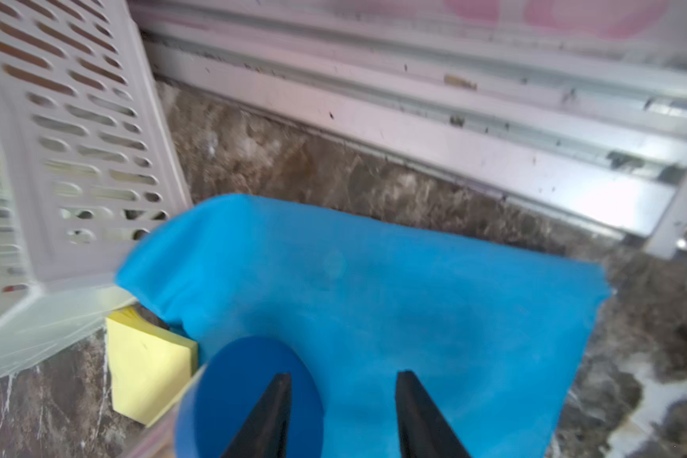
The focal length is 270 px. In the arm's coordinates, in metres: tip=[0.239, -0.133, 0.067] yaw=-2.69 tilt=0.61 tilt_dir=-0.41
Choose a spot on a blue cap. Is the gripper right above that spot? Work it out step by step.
Blue cap: at (250, 389)
Spot straight below the gripper: (374, 346)
Offset right in the picture ~ -0.047 m
Offset up in the picture ~ -0.014 m
Picture right, in the arm's axes = (cos(yaw), sin(yaw)) = (cos(-2.69), sin(-2.69)) = (-0.900, -0.436)
Picture up, in the arm's axes = (-sin(yaw), cos(yaw)) = (0.436, -0.900)
Move = offset right * picture right + offset up * picture up = -0.047 * (-0.900, -0.436) + (-0.014) * (0.436, -0.900) = (0.036, 0.033) m
Goal = tip + move = (0.239, -0.133) + (0.036, 0.033) = (0.275, -0.100) m
Length of the move = sqrt(0.036**2 + 0.033**2) = 0.049 m
Lined up (within 0.02 m)? 0.049 >= 0.02, so no
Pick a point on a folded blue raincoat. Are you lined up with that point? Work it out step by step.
Folded blue raincoat: at (415, 295)
Spot straight below the gripper: (374, 346)
Offset right in the picture ~ 0.020 m
Offset up in the picture ~ 0.025 m
Picture right, in the arm's axes = (cos(yaw), sin(yaw)) = (cos(-2.69), sin(-2.69)) = (-0.900, -0.436)
Picture up, in the arm's axes = (-sin(yaw), cos(yaw)) = (0.436, -0.900)
Move = offset right * picture right + offset up * picture up = 0.020 * (-0.900, -0.436) + 0.025 * (0.436, -0.900) = (-0.007, -0.031) m
Goal = tip + move = (0.239, -0.133) + (-0.007, -0.031) = (0.232, -0.164) m
Length of the move = sqrt((-0.007)**2 + (-0.031)**2) = 0.032 m
Lined up (within 0.02 m)? 0.032 >= 0.02, so no
